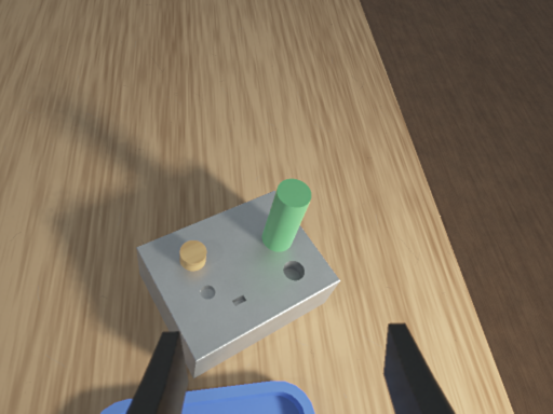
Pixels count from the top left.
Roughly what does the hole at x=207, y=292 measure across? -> around 1 cm
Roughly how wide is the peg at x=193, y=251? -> around 2 cm
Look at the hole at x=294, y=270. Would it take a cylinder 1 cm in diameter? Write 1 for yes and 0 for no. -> 1
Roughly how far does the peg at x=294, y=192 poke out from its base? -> around 7 cm
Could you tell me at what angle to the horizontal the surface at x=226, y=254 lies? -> around 0 deg
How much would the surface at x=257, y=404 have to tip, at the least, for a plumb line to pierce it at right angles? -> around 0 deg
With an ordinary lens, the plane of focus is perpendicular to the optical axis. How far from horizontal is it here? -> around 36 deg
